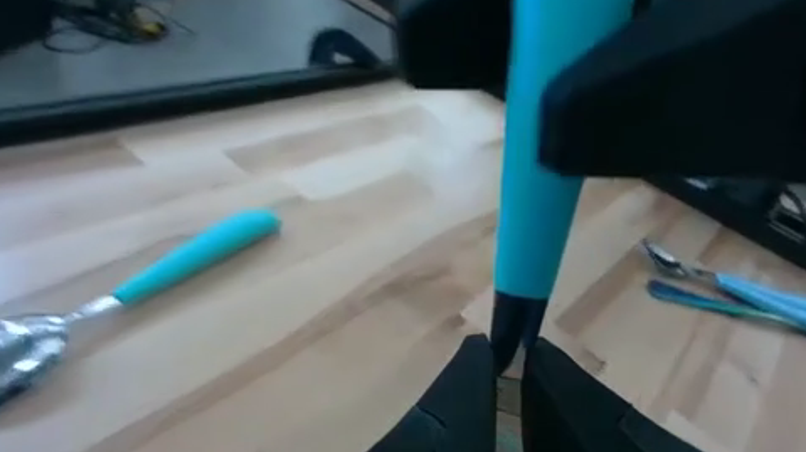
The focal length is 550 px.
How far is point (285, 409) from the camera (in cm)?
25.2
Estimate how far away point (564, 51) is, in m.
0.068
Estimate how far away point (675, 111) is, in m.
0.064
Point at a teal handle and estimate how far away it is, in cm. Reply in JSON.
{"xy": [241, 229], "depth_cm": 32.1}
